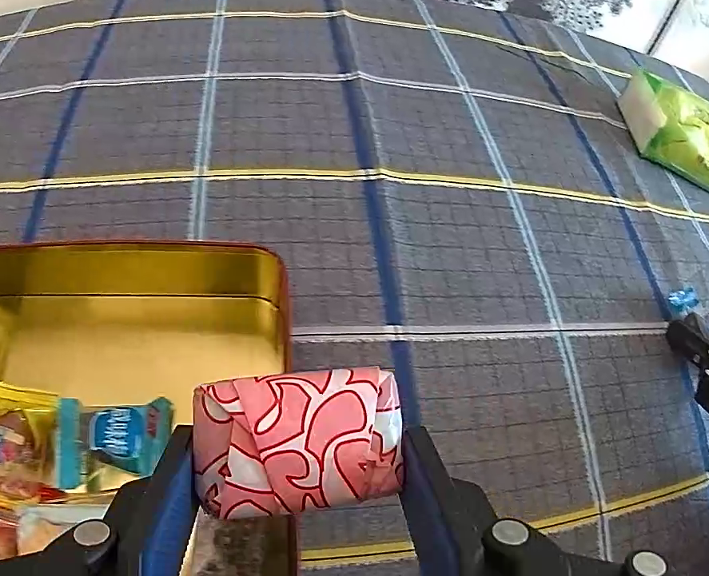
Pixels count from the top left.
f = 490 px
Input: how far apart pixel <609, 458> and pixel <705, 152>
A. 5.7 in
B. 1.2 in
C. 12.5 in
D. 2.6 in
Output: C
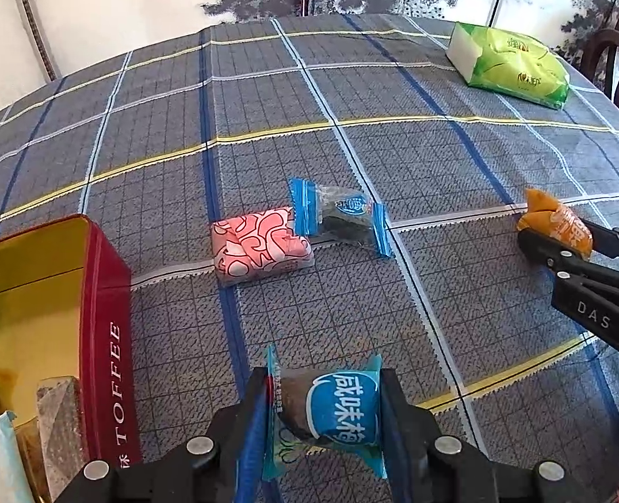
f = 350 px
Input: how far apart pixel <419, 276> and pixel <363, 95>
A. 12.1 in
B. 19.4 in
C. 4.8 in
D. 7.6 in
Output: D
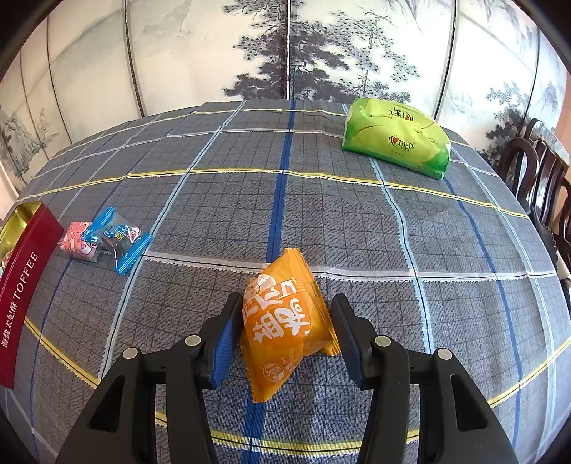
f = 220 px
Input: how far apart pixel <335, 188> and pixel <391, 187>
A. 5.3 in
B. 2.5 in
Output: B
